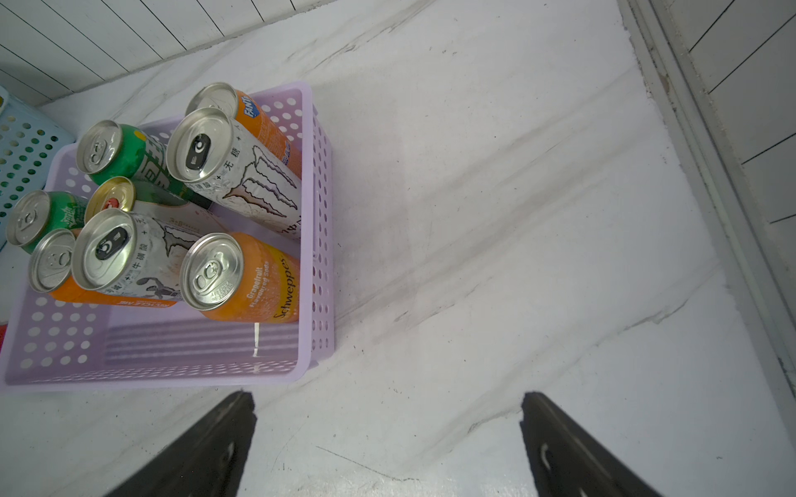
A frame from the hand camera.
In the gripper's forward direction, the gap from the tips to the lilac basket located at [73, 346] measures seventeen centimetres.
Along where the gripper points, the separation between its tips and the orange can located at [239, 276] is eleven centimetres.
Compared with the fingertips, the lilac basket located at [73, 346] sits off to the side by thirty-six centimetres left.
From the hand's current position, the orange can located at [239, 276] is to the left.
